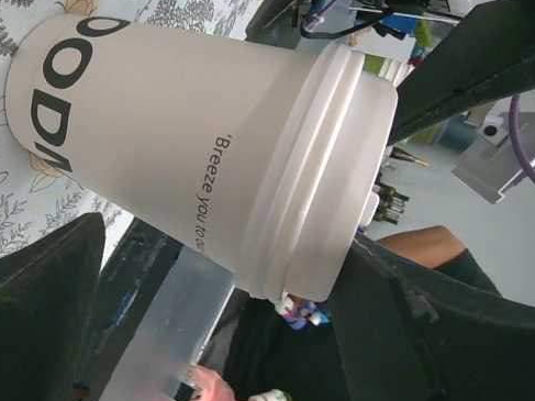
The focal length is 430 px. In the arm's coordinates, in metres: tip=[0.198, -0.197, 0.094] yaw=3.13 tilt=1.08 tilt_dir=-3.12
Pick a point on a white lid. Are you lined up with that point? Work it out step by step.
White lid: at (313, 199)
Where the gripper would land if lowered vertically: (37, 148)
Gap right in the image: about -0.002 m
Gap up in the image: about 0.036 m (as if seen from straight overhead; perspective puts the point's pixel below the landing spot)
Image right, in the arm's axes = (cos(yaw), sin(yaw)) = (cos(3.13), sin(3.13)) = (-1.000, 0.012)
Image up, in the arm's axes = (-sin(yaw), cos(yaw)) = (-0.012, -1.000)
Move = gap right * image right + gap up * image up = -0.002 * (-1.000, 0.012) + 0.036 * (-0.012, -1.000) = (0.002, -0.036) m
New position = tip + move = (0.198, -0.197) + (0.002, -0.036) = (0.200, -0.233) m
Distance to move = sqrt(0.002^2 + (-0.036)^2) = 0.036 m
Lined up (within 0.02 m)? 0.036 >= 0.02, so no
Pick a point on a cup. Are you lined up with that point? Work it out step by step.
Cup: at (211, 135)
Where the gripper would land if lowered vertically: (37, 148)
Gap right in the image: about 0.003 m
Gap up in the image: about 0.040 m
Image right, in the arm's axes = (cos(yaw), sin(yaw)) = (cos(3.13), sin(3.13)) = (-1.000, 0.012)
Image up, in the arm's axes = (-sin(yaw), cos(yaw)) = (-0.012, -1.000)
Move = gap right * image right + gap up * image up = 0.003 * (-1.000, 0.012) + 0.040 * (-0.012, -1.000) = (-0.003, -0.040) m
New position = tip + move = (0.198, -0.197) + (-0.003, -0.040) = (0.195, -0.237) m
Distance to move = sqrt((-0.003)^2 + (-0.040)^2) = 0.040 m
Lined up (within 0.02 m)? 0.040 >= 0.02, so no
